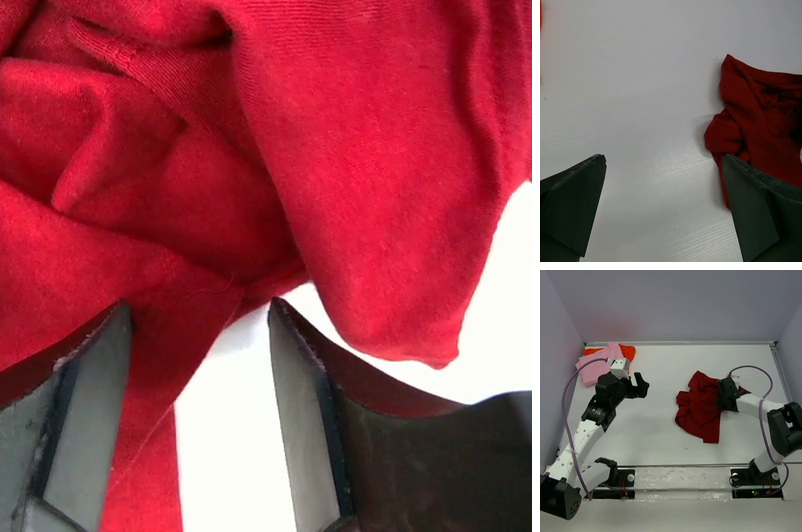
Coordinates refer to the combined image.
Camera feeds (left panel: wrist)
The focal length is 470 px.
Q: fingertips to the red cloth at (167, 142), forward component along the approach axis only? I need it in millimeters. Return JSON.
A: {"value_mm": 25}
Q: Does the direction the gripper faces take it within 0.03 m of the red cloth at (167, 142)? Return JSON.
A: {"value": false}
